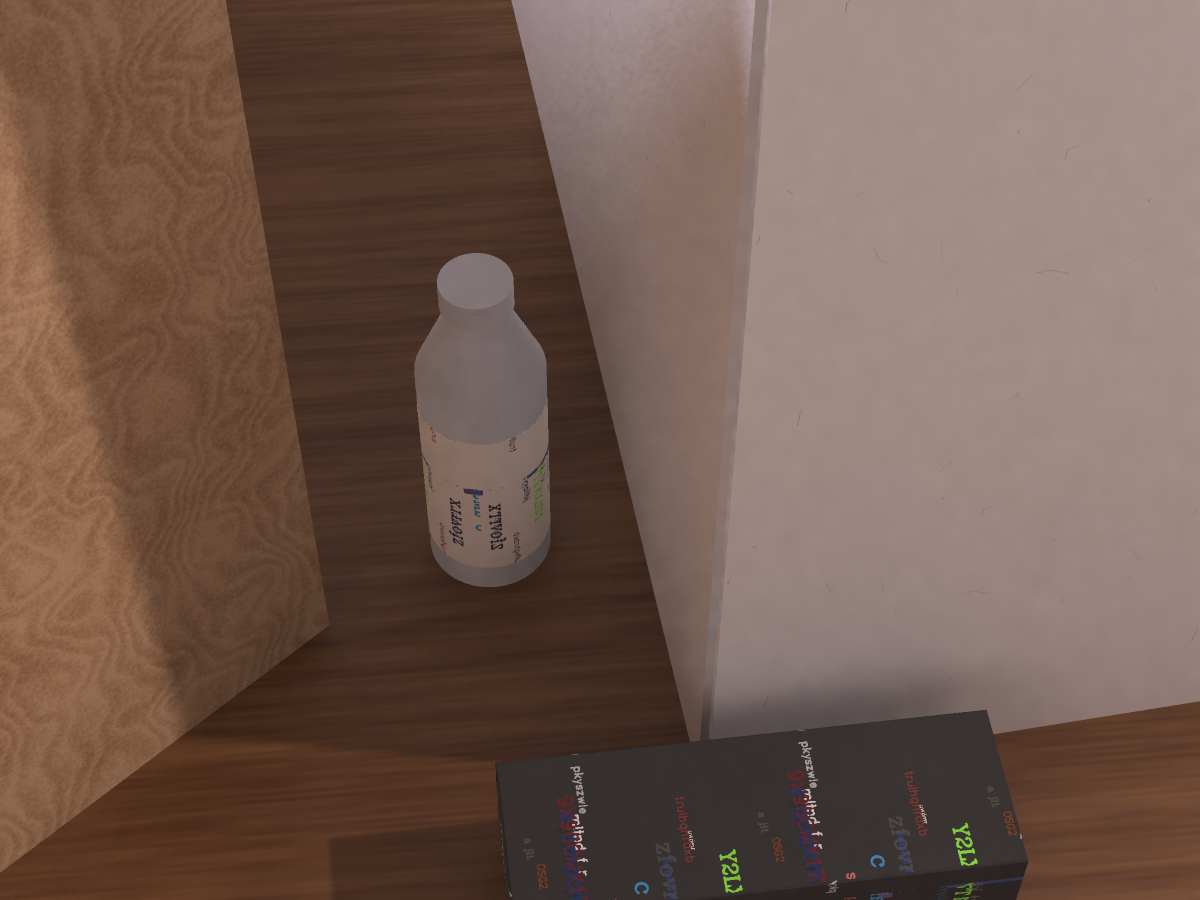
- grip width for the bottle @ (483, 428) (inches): 2
